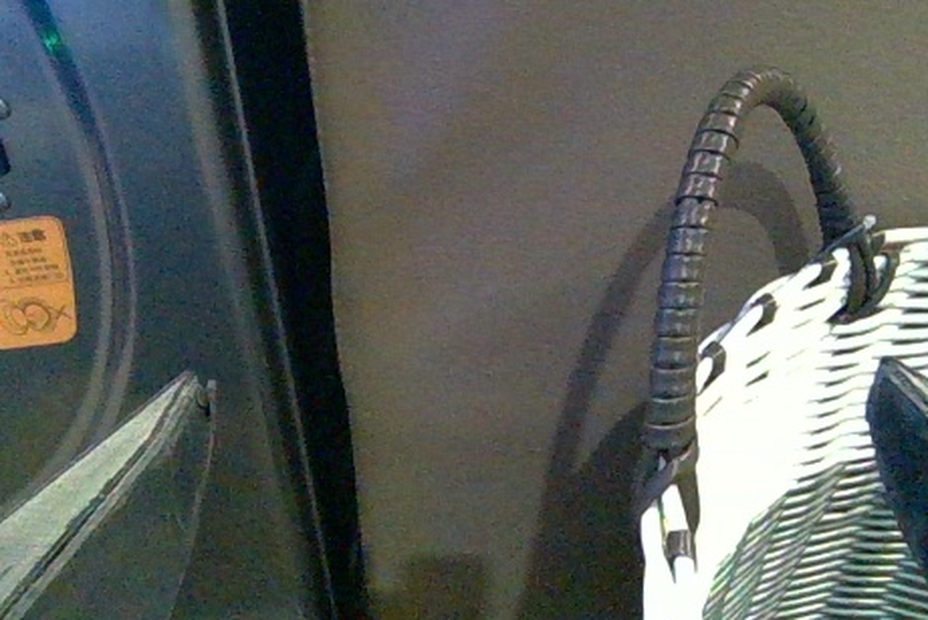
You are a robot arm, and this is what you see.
Input: For the gripper to distance itself from the woven basket seen at [896, 461], does it need to move left or right?
Output: Left.
Input: Going by the picture alone, is the dark handle seen at [705, 237] up or down from the woven basket seen at [896, 461]? One word.
Output: Up.
Input: To reach where the woven basket seen at [896, 461] sits, must the dark handle seen at [705, 237] move closer to the camera or farther from the camera?
Output: Closer.
Input: If the goal is to move the gripper toward the dark handle seen at [705, 237], is the correct sideways direction left or right?
Output: Right.
